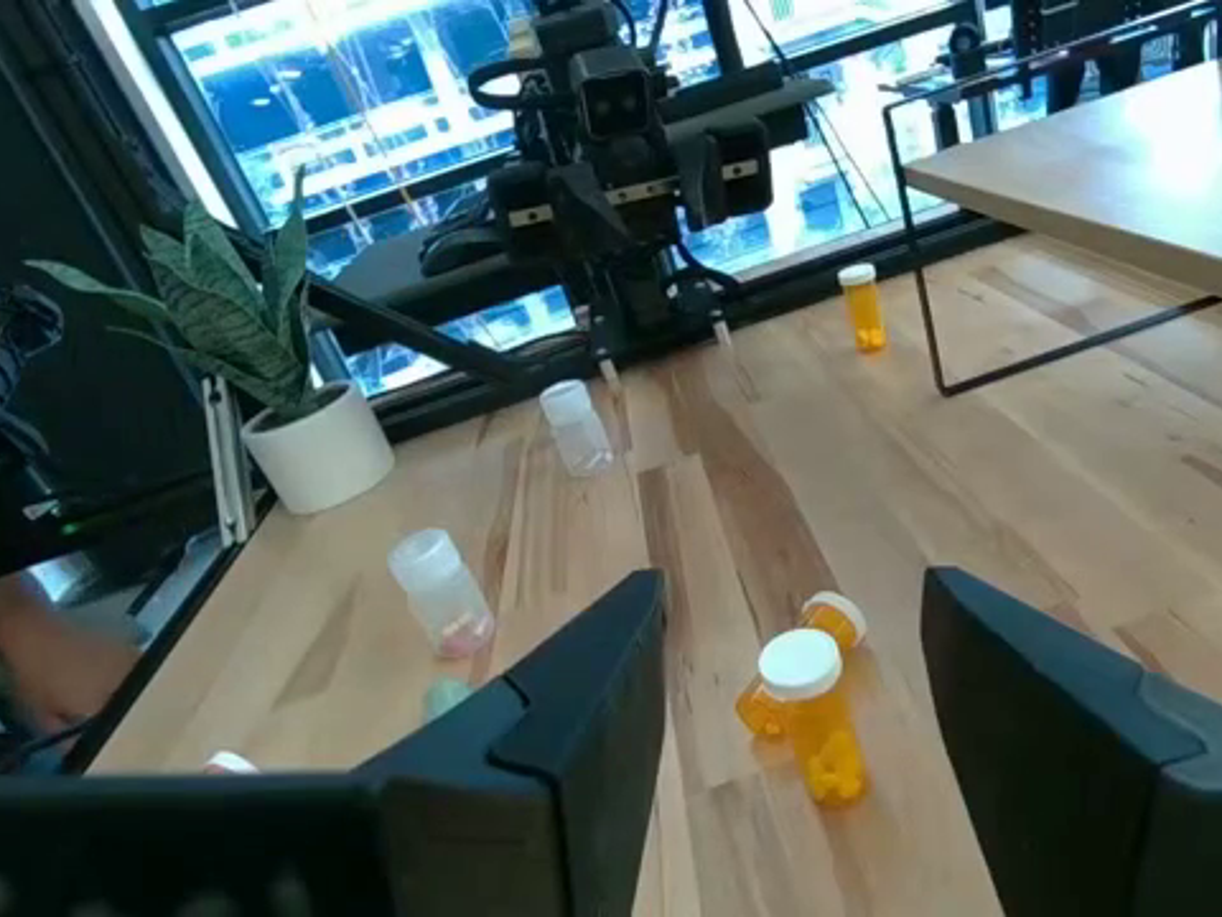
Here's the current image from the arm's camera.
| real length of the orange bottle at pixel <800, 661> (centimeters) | 6.4 |
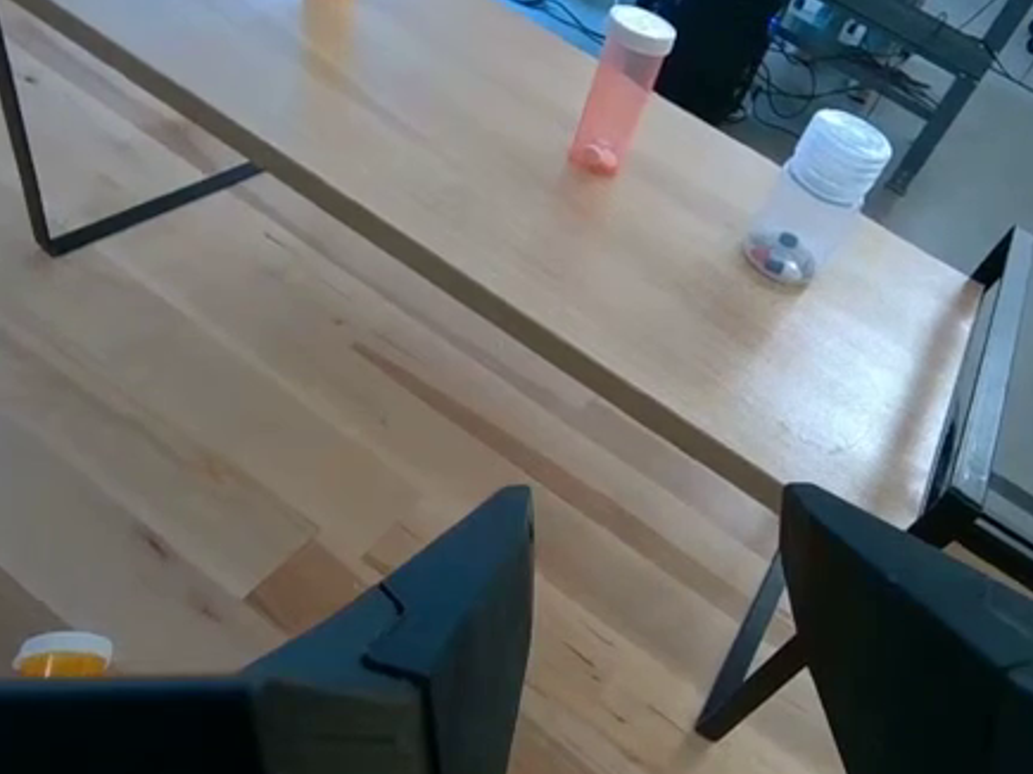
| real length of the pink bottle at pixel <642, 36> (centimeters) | 6.3 |
